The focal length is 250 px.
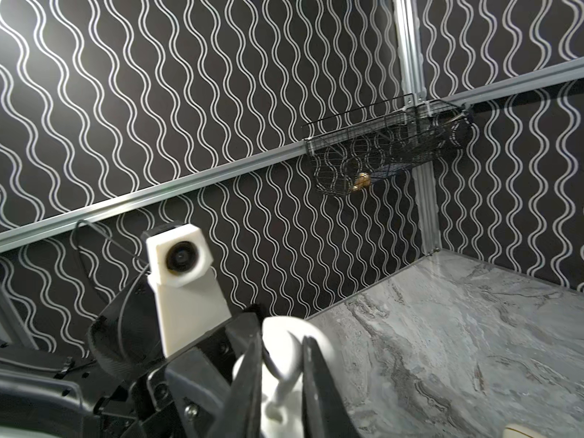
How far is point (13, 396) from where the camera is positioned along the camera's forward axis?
220 mm

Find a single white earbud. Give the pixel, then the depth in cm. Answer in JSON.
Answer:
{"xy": [284, 379], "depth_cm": 8.6}

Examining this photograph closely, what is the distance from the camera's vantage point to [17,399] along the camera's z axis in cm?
22.1

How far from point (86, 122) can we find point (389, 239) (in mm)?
787

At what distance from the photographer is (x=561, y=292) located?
0.51 metres

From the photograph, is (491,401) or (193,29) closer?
(491,401)

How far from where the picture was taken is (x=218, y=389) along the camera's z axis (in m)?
0.12

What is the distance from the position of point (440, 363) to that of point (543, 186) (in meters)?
0.41

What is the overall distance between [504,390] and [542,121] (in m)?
0.47

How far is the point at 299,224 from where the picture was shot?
0.64 m

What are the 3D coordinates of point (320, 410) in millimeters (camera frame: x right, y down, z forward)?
(7, 45, 63)

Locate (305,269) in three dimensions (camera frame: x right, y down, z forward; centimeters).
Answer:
(3.4, 12.6, 66.9)

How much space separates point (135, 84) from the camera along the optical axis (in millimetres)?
447

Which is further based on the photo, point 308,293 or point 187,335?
point 308,293

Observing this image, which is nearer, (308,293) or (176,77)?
(176,77)

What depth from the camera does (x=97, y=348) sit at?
20.0 cm

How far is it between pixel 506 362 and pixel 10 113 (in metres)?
0.91

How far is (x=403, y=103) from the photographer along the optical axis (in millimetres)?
696
